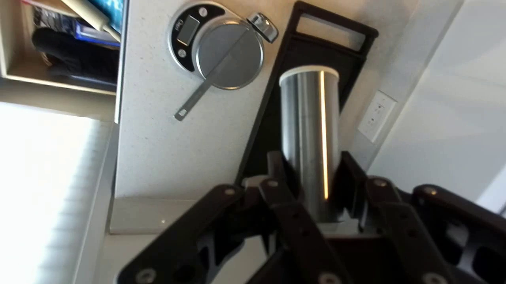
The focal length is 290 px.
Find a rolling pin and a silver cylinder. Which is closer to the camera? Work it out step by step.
Rolling pin: pixel (85, 14), depth ≈ 101.5 cm
Silver cylinder: pixel (310, 134), depth ≈ 15.4 cm
Comparison: 15.4 < 101.5
Closer: silver cylinder
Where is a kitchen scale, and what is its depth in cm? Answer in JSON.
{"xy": [216, 47], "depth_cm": 58.5}
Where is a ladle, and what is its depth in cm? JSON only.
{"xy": [200, 92], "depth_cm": 62.1}
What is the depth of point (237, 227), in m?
0.12
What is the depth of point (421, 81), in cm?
68.3
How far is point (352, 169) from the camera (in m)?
0.15
